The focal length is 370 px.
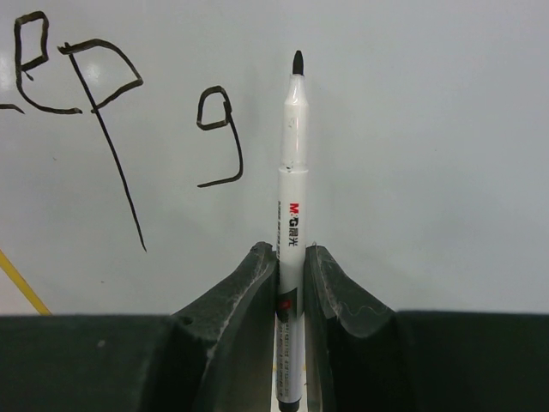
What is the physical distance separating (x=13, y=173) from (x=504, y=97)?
21.4cm

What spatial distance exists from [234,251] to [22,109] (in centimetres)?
11.1

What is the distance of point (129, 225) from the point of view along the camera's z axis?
0.630 ft

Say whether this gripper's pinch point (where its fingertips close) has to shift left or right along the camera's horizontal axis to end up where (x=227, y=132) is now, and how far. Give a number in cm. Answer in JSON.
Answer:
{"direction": "left", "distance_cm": 2.6}

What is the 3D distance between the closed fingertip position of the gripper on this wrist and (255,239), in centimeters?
4.8

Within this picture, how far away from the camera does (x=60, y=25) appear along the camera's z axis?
0.133 metres

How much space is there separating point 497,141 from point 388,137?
0.048 metres

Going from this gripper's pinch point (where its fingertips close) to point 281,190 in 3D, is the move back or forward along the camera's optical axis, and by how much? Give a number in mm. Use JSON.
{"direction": "back", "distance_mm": 31}

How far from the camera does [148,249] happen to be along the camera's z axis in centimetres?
20.2

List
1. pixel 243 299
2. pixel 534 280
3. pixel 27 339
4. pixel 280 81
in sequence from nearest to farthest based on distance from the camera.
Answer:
pixel 27 339, pixel 243 299, pixel 280 81, pixel 534 280

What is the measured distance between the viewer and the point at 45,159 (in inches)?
6.63

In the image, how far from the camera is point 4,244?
203mm

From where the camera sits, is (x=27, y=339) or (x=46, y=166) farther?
(x=46, y=166)

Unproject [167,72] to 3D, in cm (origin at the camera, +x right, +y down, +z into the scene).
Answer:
(-4.0, -5.0, 14.2)

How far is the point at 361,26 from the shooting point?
12.9 centimetres

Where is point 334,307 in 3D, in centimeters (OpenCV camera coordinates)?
(1.3, 2.2, 8.0)

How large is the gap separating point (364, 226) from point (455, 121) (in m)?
0.065

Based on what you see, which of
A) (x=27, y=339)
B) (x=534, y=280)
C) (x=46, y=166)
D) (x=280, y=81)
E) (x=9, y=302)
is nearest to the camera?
(x=27, y=339)

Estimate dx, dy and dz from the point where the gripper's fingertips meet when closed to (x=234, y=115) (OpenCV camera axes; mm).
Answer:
(-22, -55, 3)

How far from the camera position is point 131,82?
5.71 inches

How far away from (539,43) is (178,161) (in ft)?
0.490

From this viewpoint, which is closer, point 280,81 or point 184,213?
point 280,81

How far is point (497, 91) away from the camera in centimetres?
14.1

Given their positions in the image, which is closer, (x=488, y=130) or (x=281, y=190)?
(x=281, y=190)

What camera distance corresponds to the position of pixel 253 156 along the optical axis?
0.538 ft

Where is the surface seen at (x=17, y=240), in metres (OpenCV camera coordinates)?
(-0.134, 0.018, 0.201)

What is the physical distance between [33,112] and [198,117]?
66 millimetres
